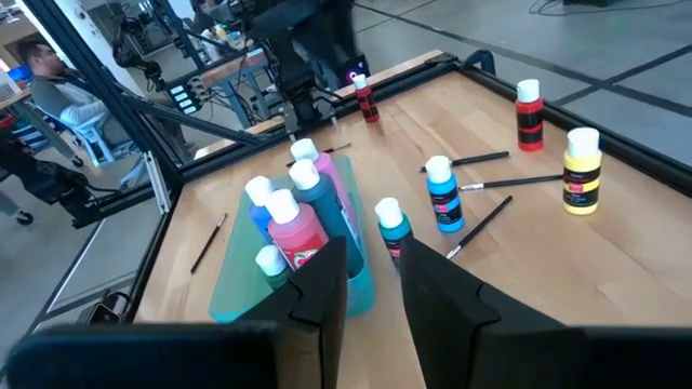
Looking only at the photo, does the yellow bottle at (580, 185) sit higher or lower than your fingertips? In the photo, the yellow bottle at (580, 185) appears higher than the fingertips.
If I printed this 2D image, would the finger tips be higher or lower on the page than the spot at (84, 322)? In the 2D image, the finger tips appear higher than the spot at (84, 322).
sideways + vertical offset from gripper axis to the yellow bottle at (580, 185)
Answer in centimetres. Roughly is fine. To line the gripper up with the yellow bottle at (580, 185) in its own frame, it should move 24 cm to the right and 7 cm down.
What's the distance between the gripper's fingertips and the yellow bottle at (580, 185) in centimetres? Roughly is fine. The yellow bottle at (580, 185) sits 36 cm from the gripper's fingertips.
